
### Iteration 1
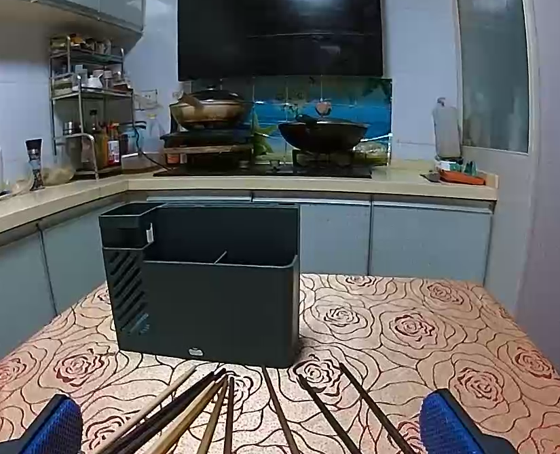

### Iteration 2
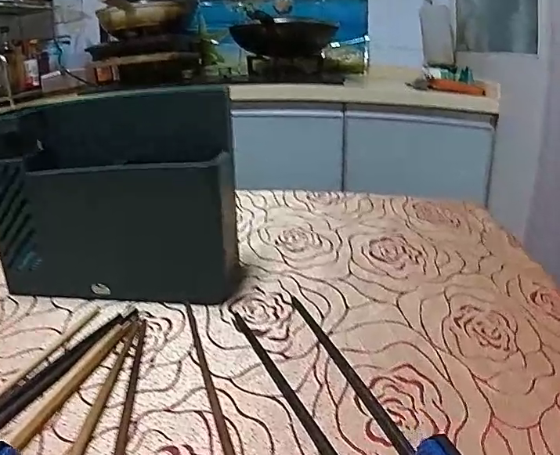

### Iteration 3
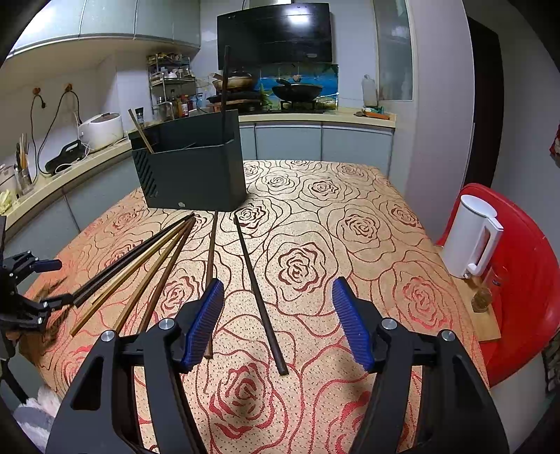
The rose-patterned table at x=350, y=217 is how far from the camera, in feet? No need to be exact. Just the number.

1

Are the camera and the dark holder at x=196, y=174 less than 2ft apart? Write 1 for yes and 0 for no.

1

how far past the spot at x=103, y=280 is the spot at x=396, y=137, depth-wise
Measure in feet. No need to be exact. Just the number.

2

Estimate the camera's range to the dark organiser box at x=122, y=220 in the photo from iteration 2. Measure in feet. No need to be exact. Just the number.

1

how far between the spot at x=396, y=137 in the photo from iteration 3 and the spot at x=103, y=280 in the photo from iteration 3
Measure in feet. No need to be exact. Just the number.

4

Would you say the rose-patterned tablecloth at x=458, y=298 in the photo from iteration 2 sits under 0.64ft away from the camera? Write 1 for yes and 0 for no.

0

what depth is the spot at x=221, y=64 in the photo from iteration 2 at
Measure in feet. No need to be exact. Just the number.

5

